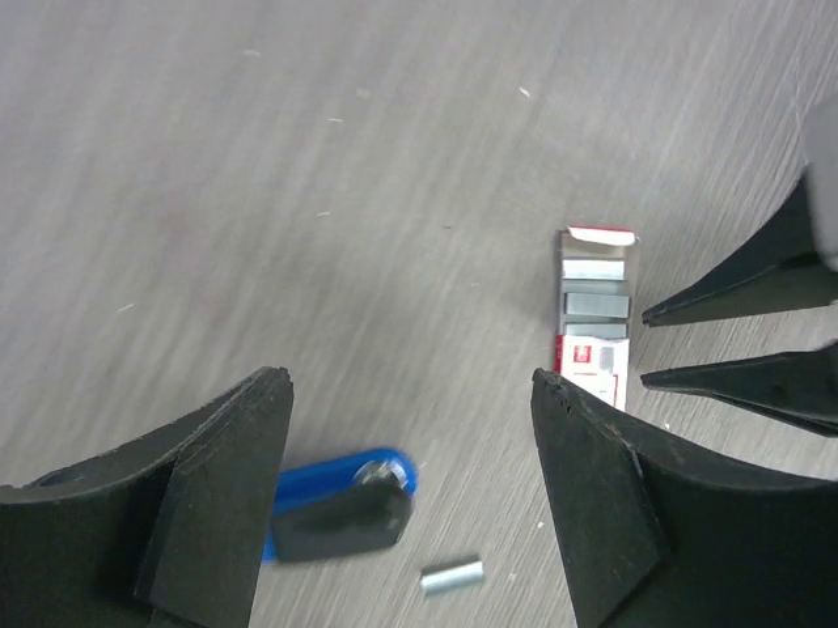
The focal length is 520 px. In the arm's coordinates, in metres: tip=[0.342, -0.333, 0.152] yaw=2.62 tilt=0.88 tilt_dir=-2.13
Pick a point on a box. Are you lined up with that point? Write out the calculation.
Box: pixel (595, 255)
Going straight down, the gripper lands at: (399, 348)
Offset right in the image ≈ 0.112 m
Offset up in the image ≈ 0.053 m
Image right, in the arm's axes = (cos(yaw), sin(yaw)) = (cos(2.62), sin(2.62)) = (-0.867, 0.498)
Image up, in the arm's axes = (-sin(yaw), cos(yaw)) = (-0.498, -0.867)
Move = offset right * image right + offset up * image up = 0.112 * (-0.867, 0.498) + 0.053 * (-0.498, -0.867) = (-0.123, 0.010) m
Goal = tip + move = (0.342, -0.333) + (-0.123, 0.010) = (0.219, -0.323) m
Distance to move = sqrt((-0.123)^2 + 0.010^2) = 0.123 m
Lined up (within 0.02 m)? 0.123 >= 0.02, so no
